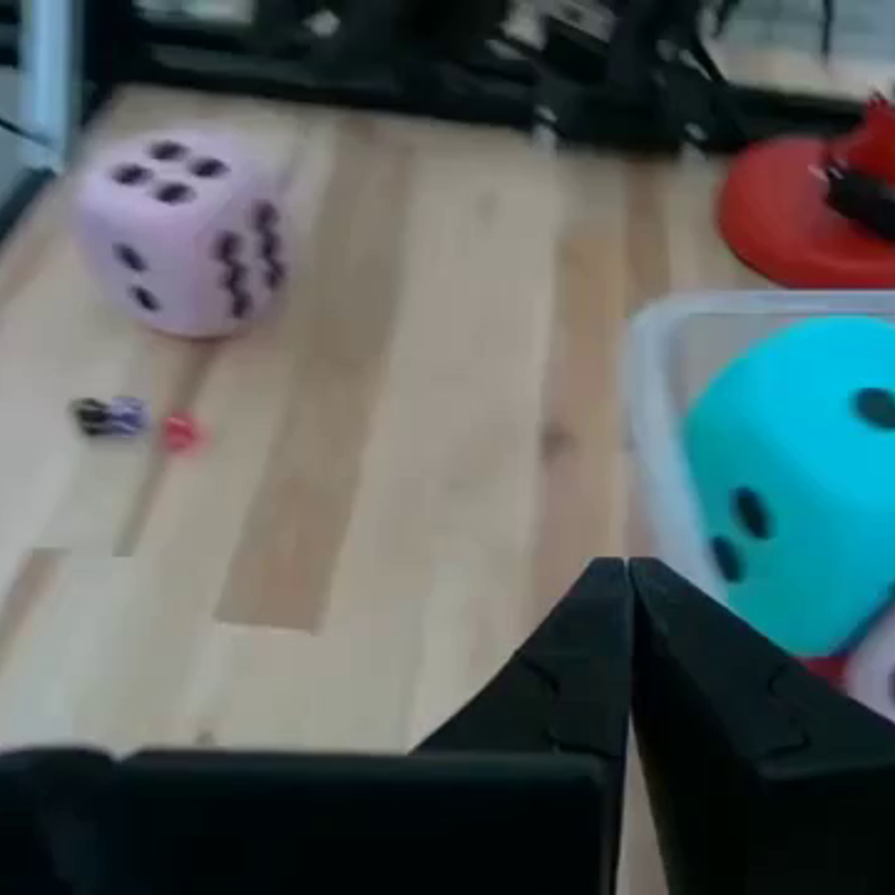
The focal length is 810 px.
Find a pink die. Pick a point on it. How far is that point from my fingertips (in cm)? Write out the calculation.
Where the fingertips would meet: at (629, 588), depth ≈ 10.9 cm
Pink die: at (182, 215), depth ≈ 38.4 cm
Forward = object depth - fingertip depth = 38.4 - 10.9 = 27.5 cm
Right of the fingertips ≈ -18.6 cm
Down from the fingertips ≈ -13.0 cm
Distance = sqrt(forward^2 + right^2 + down^2) = sqrt(27.5^2 + (-18.6)^2 + (-13.0)^2) = 35.7 cm
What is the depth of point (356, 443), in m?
0.41
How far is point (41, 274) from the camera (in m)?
0.46
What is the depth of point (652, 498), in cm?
23.3
